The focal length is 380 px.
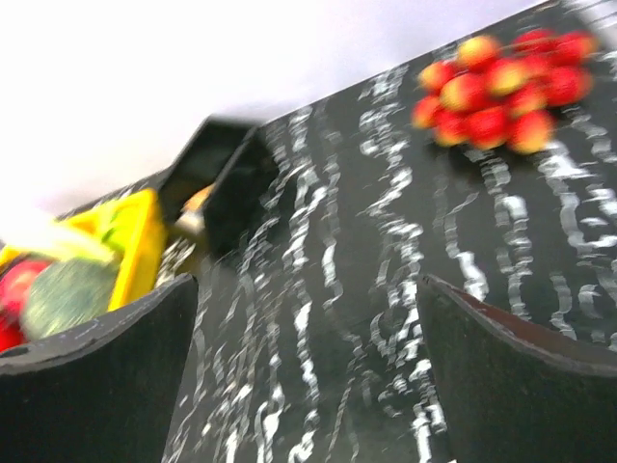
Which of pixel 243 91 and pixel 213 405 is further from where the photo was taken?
pixel 243 91

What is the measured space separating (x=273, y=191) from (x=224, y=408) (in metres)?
0.280

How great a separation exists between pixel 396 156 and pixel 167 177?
0.315 m

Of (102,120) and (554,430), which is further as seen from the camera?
(102,120)

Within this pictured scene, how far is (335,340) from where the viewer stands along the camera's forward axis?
379 millimetres

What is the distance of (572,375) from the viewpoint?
6.1 cm

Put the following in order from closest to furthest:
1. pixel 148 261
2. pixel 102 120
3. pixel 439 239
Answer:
pixel 439 239
pixel 148 261
pixel 102 120

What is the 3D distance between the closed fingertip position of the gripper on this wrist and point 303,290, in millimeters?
280

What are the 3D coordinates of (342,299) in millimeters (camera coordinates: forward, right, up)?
(398, 32, -67)

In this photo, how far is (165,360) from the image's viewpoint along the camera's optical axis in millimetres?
115

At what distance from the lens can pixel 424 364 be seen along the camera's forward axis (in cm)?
33.1

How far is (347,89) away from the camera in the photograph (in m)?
0.565

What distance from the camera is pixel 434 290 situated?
128 millimetres

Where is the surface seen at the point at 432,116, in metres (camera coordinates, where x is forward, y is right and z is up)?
(0.408, 0.130, 0.129)

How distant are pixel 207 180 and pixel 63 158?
0.975 ft

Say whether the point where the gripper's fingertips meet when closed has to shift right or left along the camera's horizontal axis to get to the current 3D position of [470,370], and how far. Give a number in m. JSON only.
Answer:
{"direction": "right", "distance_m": 0.044}

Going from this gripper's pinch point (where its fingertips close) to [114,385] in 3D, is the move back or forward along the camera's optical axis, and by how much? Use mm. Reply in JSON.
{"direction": "back", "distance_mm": 64}

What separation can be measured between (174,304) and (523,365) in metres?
0.099

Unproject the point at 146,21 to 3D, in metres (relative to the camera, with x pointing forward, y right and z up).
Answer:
(0.466, -0.208, 0.267)

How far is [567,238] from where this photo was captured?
328 mm

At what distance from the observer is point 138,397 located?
0.097 m

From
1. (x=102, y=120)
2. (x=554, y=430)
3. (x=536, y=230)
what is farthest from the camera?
(x=102, y=120)

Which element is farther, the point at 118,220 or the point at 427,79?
the point at 118,220

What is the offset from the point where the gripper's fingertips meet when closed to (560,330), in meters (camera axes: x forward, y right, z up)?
(0.149, 0.200, -0.056)

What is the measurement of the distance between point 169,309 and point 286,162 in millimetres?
445

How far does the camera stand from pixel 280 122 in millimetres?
600

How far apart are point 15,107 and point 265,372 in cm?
54.7
